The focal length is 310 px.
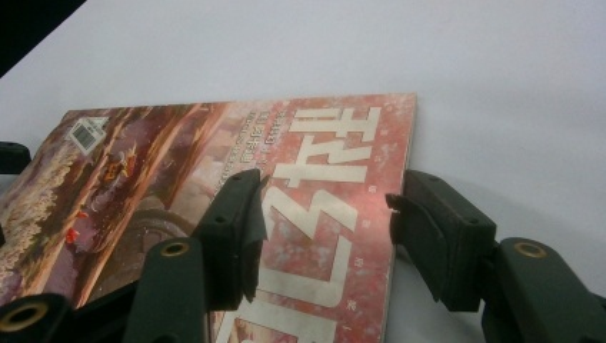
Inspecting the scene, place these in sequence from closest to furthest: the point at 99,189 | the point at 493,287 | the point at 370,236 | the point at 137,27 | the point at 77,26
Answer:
the point at 493,287
the point at 370,236
the point at 99,189
the point at 137,27
the point at 77,26

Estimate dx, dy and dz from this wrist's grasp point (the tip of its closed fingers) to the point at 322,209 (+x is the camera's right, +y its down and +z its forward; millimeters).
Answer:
(-1, 8, 11)

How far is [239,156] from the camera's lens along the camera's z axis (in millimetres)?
152

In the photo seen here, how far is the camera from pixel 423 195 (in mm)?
83

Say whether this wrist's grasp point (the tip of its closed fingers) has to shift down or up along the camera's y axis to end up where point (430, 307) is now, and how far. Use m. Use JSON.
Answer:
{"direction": "down", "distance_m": 0.037}

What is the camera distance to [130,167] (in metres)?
0.181

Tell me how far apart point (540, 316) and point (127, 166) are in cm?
19.6

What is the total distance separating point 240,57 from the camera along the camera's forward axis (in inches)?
8.20

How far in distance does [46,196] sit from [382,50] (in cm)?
22.3

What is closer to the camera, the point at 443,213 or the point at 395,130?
the point at 443,213

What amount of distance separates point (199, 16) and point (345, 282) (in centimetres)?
25.6

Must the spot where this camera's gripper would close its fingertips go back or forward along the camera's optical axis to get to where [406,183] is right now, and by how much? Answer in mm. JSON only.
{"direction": "back", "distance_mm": 18}

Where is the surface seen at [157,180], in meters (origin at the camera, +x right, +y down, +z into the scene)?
(-0.078, 0.005, 0.167)

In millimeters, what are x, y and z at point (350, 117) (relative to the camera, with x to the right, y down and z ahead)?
(22, -24, 141)

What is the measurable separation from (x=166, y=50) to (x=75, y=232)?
158mm

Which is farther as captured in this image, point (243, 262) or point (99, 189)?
point (99, 189)

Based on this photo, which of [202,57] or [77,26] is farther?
[77,26]

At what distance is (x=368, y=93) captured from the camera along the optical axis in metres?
0.152

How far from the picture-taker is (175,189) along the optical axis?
0.520ft

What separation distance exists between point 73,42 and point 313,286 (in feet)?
1.295

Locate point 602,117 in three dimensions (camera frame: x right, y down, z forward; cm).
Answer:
(10.6, -1.9, 10.9)

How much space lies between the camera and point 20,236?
18.5 cm

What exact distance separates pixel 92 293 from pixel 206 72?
0.148m

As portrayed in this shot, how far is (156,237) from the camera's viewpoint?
138mm

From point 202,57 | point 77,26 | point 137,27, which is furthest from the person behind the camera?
point 77,26

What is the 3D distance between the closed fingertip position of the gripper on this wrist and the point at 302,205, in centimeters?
1.9

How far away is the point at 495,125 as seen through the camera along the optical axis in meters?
0.121
